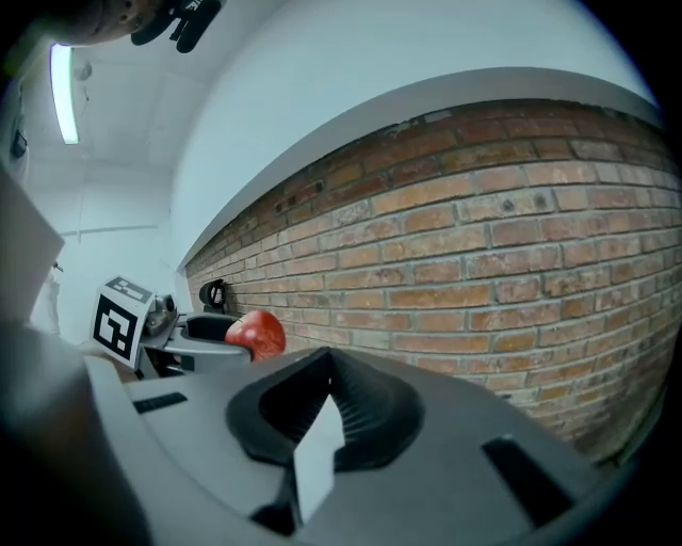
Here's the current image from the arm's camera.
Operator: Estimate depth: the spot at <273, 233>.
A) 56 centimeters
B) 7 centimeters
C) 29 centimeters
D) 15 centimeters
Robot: A)
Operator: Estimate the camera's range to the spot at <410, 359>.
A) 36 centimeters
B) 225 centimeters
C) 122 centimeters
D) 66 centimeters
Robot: A)
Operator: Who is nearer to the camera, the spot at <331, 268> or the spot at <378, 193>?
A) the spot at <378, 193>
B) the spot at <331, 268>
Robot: A)
